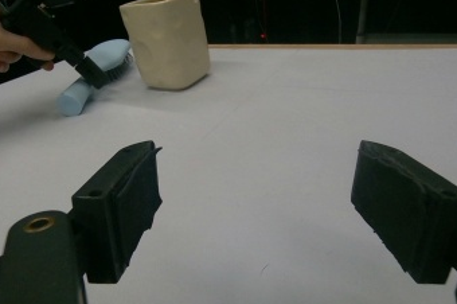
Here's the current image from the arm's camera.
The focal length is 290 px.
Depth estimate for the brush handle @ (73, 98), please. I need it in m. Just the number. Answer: 0.359
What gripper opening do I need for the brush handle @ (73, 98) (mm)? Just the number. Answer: 29
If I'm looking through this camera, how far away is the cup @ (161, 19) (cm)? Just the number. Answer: 33.1
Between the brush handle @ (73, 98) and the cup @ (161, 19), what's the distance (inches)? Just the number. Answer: 5.8
